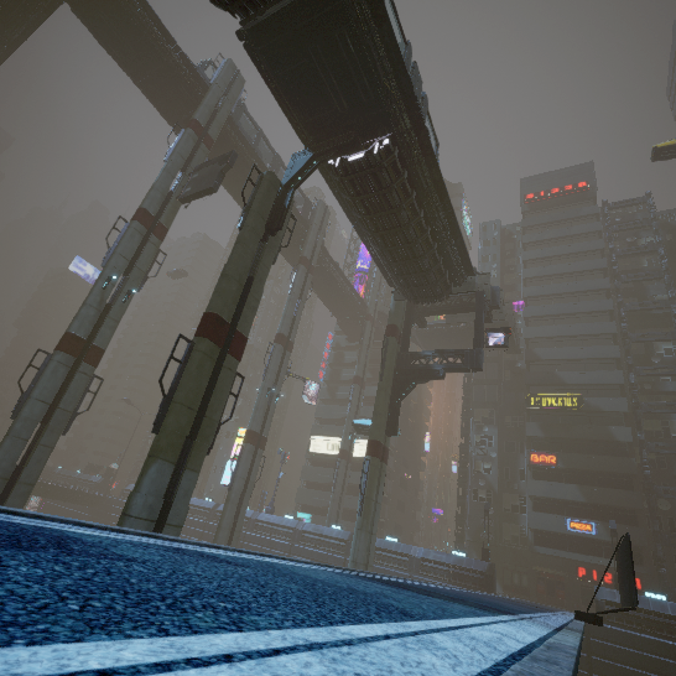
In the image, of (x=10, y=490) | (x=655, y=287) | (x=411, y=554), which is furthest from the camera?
(x=655, y=287)

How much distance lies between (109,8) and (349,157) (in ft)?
75.4

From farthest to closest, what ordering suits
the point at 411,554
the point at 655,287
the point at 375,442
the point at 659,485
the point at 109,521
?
the point at 109,521 → the point at 655,287 → the point at 659,485 → the point at 411,554 → the point at 375,442

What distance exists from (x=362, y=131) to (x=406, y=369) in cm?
1653

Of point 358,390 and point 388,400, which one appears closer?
point 388,400

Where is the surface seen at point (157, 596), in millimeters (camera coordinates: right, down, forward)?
(-878, 1250, 1891)

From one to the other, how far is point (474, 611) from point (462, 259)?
2185 cm

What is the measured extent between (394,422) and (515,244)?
43.6m

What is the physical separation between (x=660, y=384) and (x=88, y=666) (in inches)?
2130

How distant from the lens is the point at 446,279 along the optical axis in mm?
25109

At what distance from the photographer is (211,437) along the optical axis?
14.3 metres

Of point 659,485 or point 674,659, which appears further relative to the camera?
point 659,485

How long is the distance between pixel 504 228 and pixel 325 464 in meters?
44.7

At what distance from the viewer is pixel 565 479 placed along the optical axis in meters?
40.1

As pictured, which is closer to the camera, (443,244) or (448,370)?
(443,244)

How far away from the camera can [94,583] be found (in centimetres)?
181

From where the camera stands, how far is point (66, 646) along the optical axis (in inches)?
41.0

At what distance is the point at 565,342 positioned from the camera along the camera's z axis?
46.7 metres

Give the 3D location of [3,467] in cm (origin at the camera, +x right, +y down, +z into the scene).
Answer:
(-1500, 577, 1707)

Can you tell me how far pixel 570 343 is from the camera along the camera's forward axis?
46367 millimetres

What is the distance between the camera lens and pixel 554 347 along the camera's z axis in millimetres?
46991

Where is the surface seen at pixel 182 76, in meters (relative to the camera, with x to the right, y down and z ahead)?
(-11.96, -20.07, 29.66)

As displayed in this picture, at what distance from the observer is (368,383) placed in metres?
59.6
